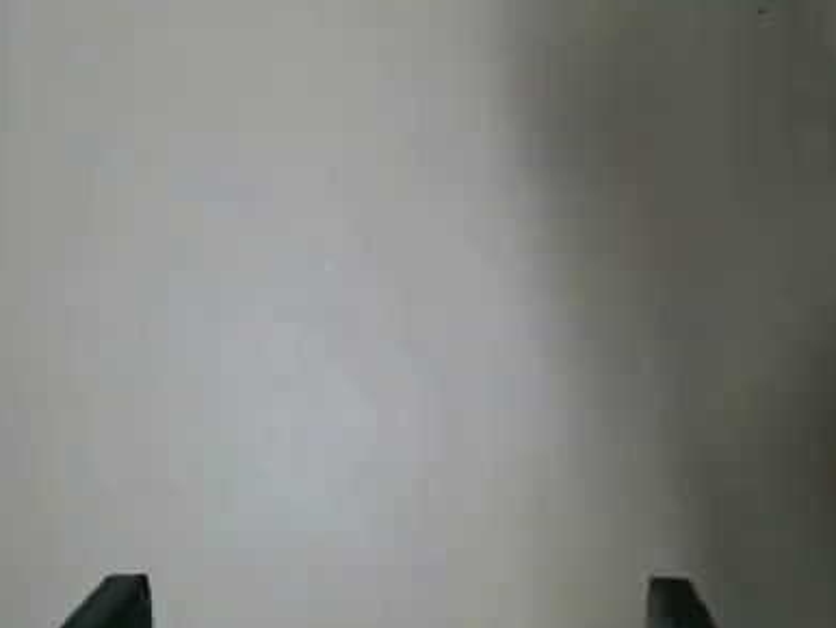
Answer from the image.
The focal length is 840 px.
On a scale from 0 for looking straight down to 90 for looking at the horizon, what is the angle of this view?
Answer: 11°
